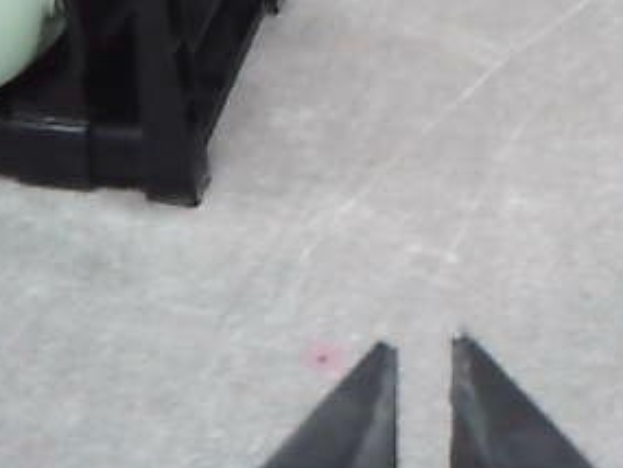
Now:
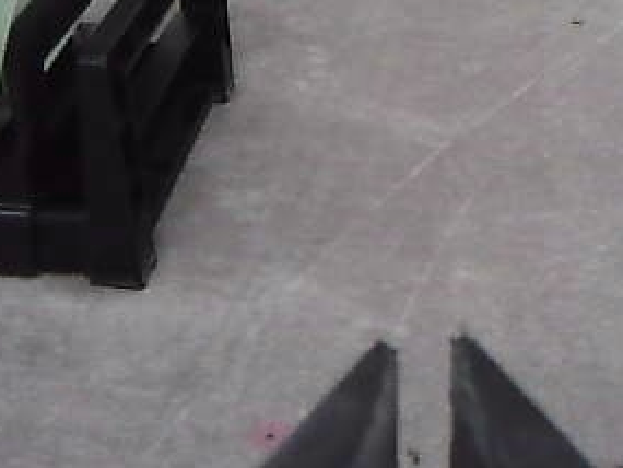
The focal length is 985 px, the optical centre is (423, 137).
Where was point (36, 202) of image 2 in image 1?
[91, 117]
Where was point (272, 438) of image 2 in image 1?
[321, 364]
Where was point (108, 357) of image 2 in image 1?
[164, 274]
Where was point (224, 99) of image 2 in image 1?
[275, 10]
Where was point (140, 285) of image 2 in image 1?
[195, 202]
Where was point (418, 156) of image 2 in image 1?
[471, 75]
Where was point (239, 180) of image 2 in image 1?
[290, 96]
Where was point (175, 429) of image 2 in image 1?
[231, 349]
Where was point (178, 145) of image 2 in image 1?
[230, 59]
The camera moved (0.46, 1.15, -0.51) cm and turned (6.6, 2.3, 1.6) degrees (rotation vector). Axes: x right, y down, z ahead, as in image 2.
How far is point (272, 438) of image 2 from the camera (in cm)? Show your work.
In image 1: (321, 364)
Lens distortion: small
With the camera's turn undone = (321, 364) rotated by (-6.6, -2.3, -1.6) degrees = (285, 492)
Shift in y = 492 − 438 = 54 px
Pixels from centre = 492 − 137 = 355 px
Depth = (focal length × move down − pixels from centre × move ahead) / shift = (985 × 1.15 − 355 × (-0.51)) / 54 = (1132.75 − (-181.05)) / 54 = 1313.8 / 54 = 24.3 cm
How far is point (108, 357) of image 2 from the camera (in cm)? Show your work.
In image 1: (164, 274)
Lens distortion: small
With the camera's turn undone = (164, 274) rotated by (-6.6, -2.3, -1.6) degrees = (120, 402)
Shift in y = 402 − 357 = 45 px
Pixels from centre = 402 − 137 = 265 px
Depth = (focal length × move down − pixels from centre × move ahead) / shift = (985 × 1.15 − 265 × (-0.51)) / 45 = (1132.75 − (-135.15)) / 45 = 1267.9 / 45 = 28.2 cm
